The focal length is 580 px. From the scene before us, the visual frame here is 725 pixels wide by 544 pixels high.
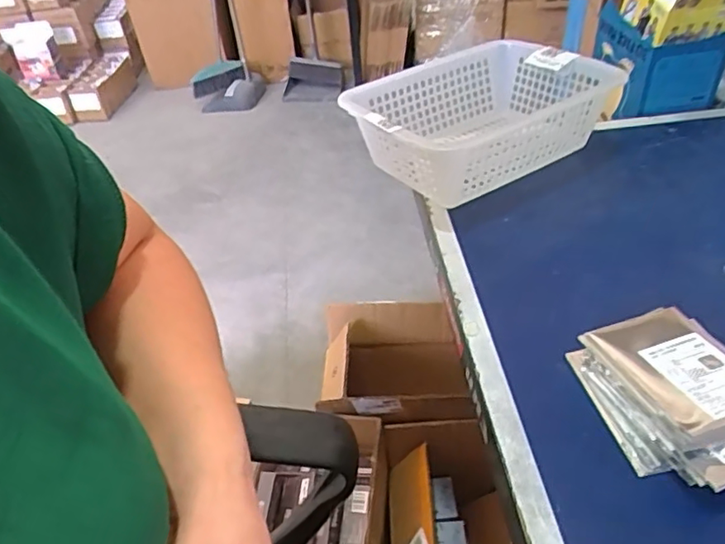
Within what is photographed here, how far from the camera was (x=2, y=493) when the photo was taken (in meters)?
0.15

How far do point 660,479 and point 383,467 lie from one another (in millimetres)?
695

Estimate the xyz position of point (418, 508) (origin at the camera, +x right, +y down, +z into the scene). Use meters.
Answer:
(0.092, 0.388, 0.953)

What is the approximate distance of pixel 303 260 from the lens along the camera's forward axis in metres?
1.86

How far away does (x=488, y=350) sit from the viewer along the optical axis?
1.449 ft

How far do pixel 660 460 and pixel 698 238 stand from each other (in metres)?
0.26

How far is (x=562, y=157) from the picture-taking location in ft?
2.13

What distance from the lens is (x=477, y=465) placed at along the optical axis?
3.495 feet

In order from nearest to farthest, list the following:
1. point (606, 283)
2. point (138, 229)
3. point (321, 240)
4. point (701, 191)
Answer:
point (138, 229)
point (606, 283)
point (701, 191)
point (321, 240)

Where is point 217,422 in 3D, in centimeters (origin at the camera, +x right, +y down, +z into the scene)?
(-6.4, 6.6, 25.4)

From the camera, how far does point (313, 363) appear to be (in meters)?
1.60

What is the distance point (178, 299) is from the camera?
0.33m

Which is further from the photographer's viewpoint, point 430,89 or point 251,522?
point 430,89

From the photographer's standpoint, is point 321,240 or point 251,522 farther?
point 321,240

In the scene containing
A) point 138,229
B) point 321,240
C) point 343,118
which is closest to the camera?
point 138,229

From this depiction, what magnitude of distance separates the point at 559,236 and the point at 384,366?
0.70 metres

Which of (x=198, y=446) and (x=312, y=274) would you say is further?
(x=312, y=274)

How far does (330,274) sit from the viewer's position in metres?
1.76

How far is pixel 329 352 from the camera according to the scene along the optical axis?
3.831ft

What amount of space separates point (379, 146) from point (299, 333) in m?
1.04

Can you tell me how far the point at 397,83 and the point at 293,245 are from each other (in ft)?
4.29

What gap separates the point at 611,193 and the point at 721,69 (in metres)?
0.29

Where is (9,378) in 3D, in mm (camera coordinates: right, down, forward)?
(-102, 31, 168)
